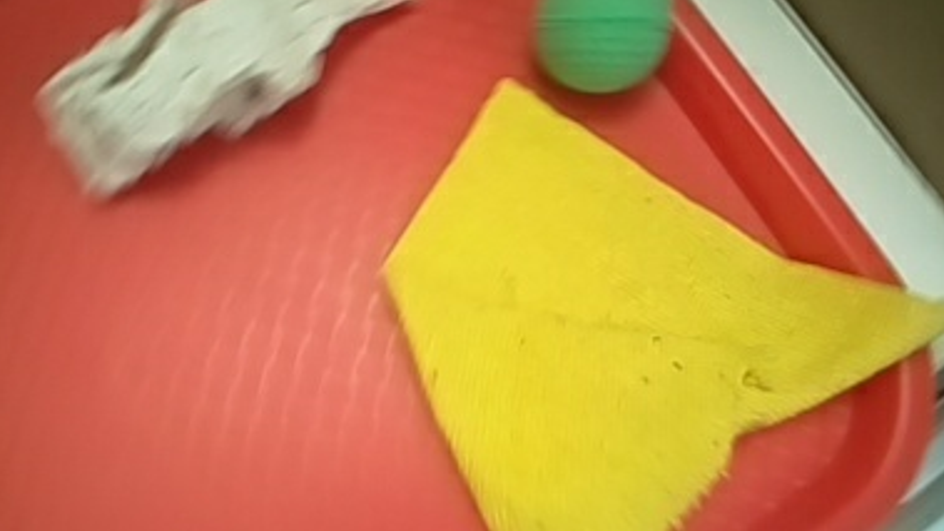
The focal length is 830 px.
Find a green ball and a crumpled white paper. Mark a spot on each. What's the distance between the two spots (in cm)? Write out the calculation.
Green ball: at (601, 21), depth: about 24.2 cm
Crumpled white paper: at (202, 63), depth: about 25.1 cm
Difference in the image plane: about 12.1 cm
Depth difference = 25.1 - 24.2 = 0.9 cm
Distance = sqrt(difference in the image plane^2 + depth difference^2) = sqrt(12.1^2 + 0.9^2) = 12.1 cm
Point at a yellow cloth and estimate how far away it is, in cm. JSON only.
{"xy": [618, 332], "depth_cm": 24.9}
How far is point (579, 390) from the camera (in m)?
0.245
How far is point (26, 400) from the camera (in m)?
0.240
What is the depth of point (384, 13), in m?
0.272
